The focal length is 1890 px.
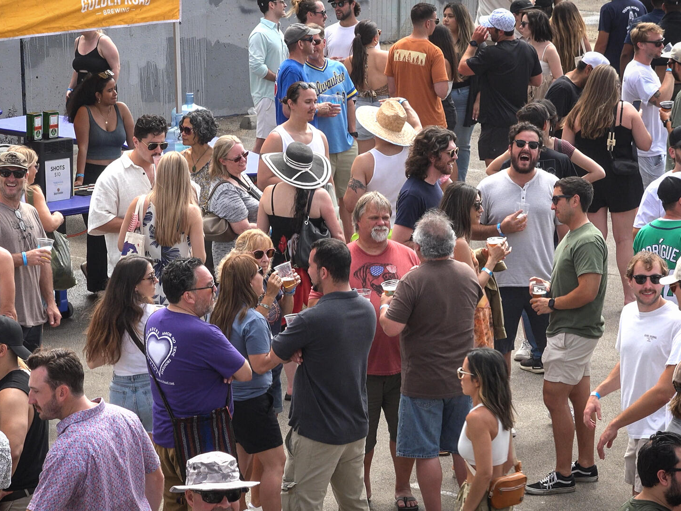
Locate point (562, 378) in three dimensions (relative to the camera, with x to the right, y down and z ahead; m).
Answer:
(1.35, 0.75, 11.56)

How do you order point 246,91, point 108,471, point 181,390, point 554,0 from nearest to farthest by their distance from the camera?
1. point 108,471
2. point 181,390
3. point 554,0
4. point 246,91

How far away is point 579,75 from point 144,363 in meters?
8.72

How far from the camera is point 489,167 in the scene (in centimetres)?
1595

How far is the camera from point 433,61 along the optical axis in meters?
18.7

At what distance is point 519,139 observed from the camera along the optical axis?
43.3 ft

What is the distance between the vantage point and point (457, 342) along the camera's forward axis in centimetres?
1047

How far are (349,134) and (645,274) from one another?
334 inches

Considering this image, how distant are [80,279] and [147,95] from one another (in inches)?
466

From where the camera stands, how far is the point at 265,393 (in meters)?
10.3

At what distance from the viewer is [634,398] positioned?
1028cm

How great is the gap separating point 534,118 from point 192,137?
2.67 m

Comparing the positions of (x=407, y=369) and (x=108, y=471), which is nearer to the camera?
(x=108, y=471)

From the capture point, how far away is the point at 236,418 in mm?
10269

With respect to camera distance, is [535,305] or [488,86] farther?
[488,86]

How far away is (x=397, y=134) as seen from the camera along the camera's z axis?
15.0 metres

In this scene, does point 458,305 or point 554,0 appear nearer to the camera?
point 458,305

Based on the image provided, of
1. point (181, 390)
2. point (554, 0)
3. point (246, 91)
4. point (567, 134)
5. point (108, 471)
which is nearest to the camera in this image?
point (108, 471)

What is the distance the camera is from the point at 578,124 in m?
16.1

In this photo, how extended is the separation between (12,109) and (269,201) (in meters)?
15.2

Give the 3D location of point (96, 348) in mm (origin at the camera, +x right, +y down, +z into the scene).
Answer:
(-1260, 478, 9763)

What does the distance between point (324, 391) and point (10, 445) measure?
181cm

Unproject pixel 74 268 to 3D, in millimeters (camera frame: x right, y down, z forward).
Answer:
(-2675, 126, 18962)
